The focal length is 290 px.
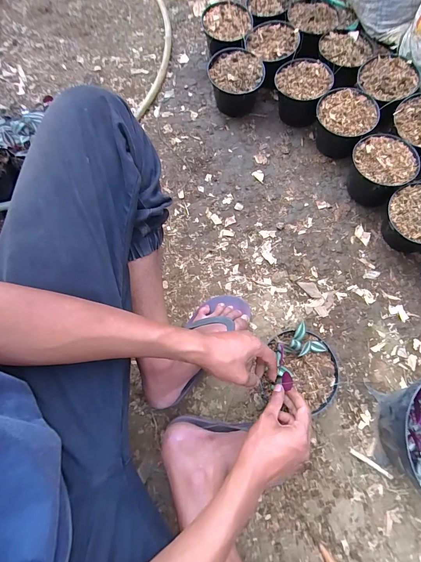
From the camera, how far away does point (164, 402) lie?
0.55m

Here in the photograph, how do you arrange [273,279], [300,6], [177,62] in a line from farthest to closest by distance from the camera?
[177,62], [300,6], [273,279]

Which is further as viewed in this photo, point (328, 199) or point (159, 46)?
point (159, 46)

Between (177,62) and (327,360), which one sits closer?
(327,360)

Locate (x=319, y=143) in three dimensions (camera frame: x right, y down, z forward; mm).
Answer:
(299, -377, 738)

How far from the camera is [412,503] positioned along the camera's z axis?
0.53m

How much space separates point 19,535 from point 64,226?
0.29 meters

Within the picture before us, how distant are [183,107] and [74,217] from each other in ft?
2.16

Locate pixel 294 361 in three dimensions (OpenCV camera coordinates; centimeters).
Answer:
(15.8, 14.6, 53.5)

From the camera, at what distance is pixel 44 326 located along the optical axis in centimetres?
32.0

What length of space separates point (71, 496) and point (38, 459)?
0.391ft

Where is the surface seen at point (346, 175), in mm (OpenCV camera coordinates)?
(358, -279, 711)

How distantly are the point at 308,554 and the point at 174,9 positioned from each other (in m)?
1.54

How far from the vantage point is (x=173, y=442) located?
1.714ft

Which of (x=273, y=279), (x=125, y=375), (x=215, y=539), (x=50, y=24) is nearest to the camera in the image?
(x=215, y=539)

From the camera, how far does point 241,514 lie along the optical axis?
362mm

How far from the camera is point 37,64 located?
96.8cm

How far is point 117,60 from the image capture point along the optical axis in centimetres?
92.7

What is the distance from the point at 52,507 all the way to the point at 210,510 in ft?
0.58

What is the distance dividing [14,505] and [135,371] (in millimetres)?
390

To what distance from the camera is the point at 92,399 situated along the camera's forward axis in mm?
392

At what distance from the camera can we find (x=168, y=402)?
561 millimetres

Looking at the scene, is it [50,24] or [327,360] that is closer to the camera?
[327,360]
